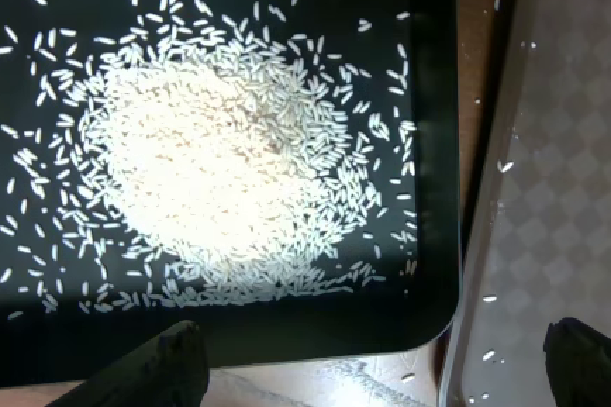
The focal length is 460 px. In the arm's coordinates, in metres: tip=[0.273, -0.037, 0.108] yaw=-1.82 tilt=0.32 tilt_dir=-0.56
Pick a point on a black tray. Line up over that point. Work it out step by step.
Black tray: pixel (40, 348)
Going straight down, the gripper lands at: (345, 218)
Gap right in the picture ≈ -0.132 m
Gap up in the picture ≈ -0.053 m
Picture right, in the arm's axes = (cos(yaw), sin(yaw)) = (cos(-1.82), sin(-1.82)) = (-0.247, -0.969)
Picture up, in the arm's axes = (-sin(yaw), cos(yaw)) = (0.969, -0.247)
Move = gap right × picture right + gap up × picture up = -0.132 × (-0.247, -0.969) + (-0.053) × (0.969, -0.247) = (-0.019, 0.141) m
New position = tip + move = (0.273, -0.037) + (-0.019, 0.141) = (0.254, 0.104) m
Length of the move = √((-0.019)² + 0.141²) = 0.142 m
Lined up before moving (within 0.02 m)? 0.142 ≥ 0.02, so no
